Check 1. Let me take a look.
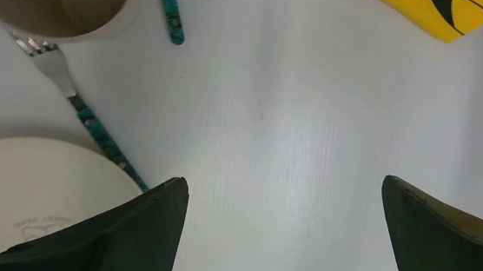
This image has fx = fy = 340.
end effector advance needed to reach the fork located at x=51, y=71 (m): 0.145
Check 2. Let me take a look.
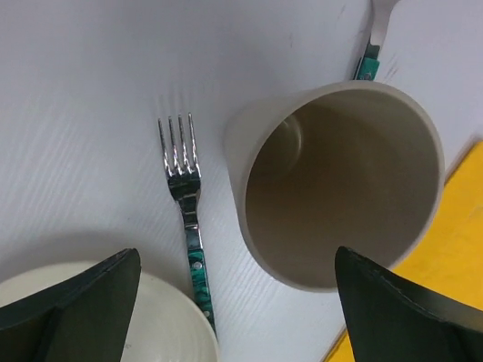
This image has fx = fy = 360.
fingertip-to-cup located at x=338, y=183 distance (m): 0.091
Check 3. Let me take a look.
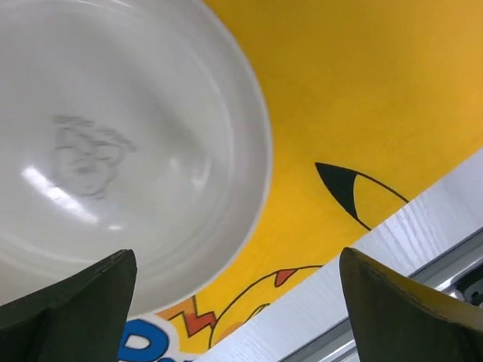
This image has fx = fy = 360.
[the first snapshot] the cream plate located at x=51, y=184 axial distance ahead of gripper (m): 0.079
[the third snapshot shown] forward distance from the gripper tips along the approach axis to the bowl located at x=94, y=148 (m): 0.070
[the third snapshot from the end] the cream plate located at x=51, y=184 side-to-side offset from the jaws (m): left by 0.206
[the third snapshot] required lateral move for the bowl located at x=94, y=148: left
